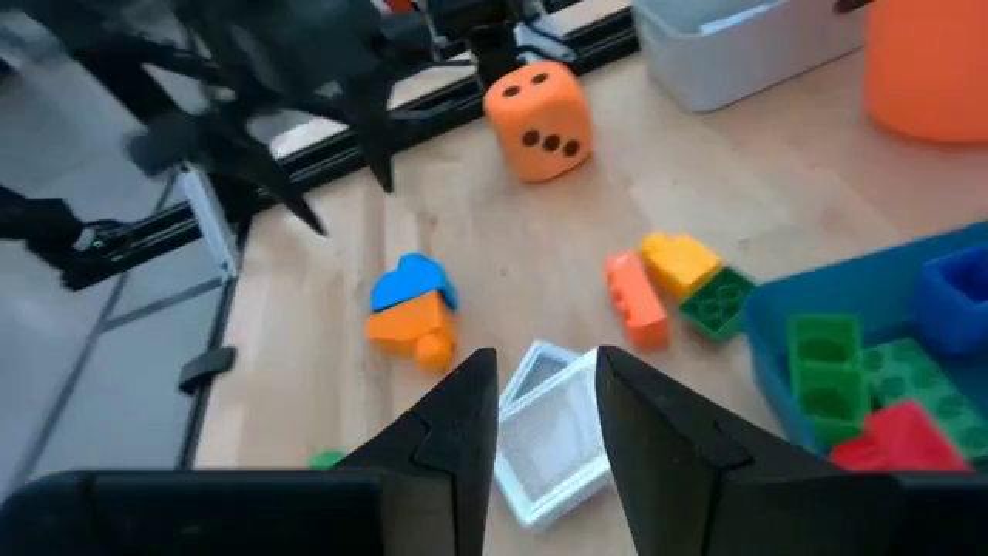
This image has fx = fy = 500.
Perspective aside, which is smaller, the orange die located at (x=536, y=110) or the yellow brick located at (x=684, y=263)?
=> yellow brick
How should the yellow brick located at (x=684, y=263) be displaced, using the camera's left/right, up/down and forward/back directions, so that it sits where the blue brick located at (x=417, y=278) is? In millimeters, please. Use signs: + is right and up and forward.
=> -190, -10, 78
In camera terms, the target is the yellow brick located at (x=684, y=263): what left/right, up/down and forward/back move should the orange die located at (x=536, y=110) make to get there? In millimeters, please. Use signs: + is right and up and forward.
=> 91, -134, -93
